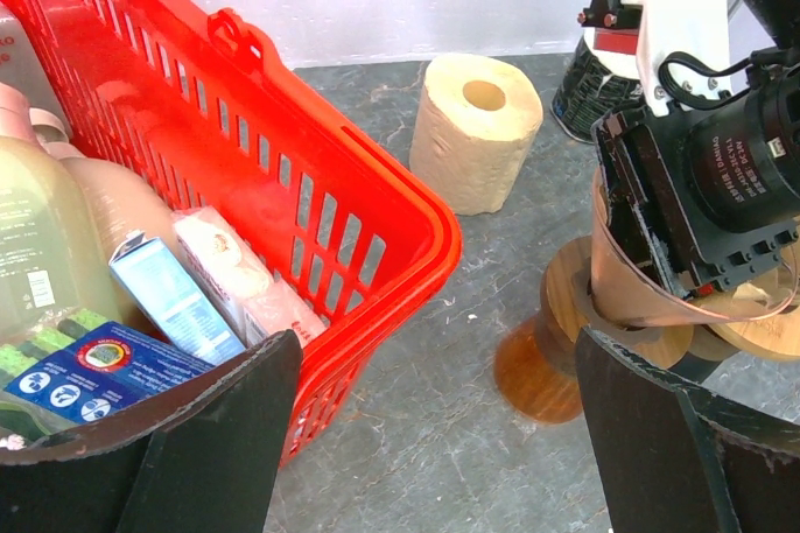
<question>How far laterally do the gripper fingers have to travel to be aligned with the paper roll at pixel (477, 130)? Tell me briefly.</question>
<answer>Measured left/right from the fingertips, the paper roll at pixel (477, 130) sits 31mm right.</answer>
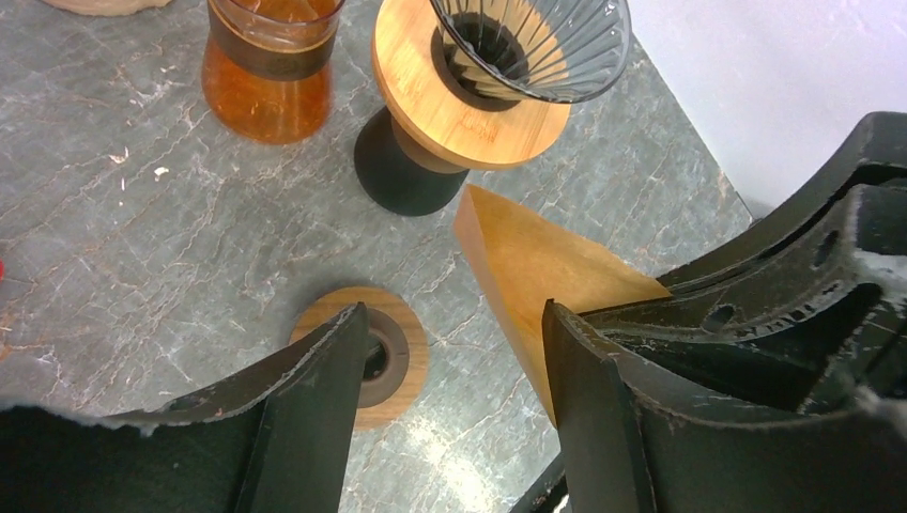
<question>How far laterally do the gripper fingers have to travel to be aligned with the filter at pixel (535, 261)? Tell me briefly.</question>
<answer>Measured left/right from the fingertips, the filter at pixel (535, 261) sits 26mm right.</answer>
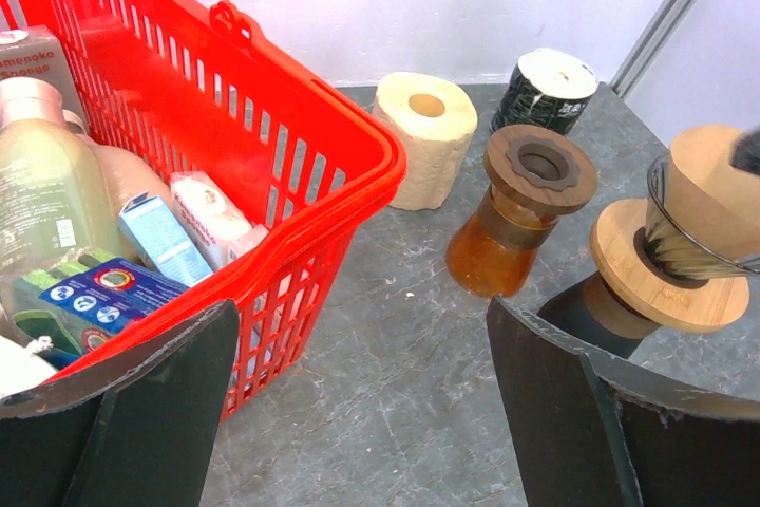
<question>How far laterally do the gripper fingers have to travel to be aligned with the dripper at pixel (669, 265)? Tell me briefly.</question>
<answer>Measured left/right from the fingertips, the dripper at pixel (669, 265) sits 216mm right.</answer>
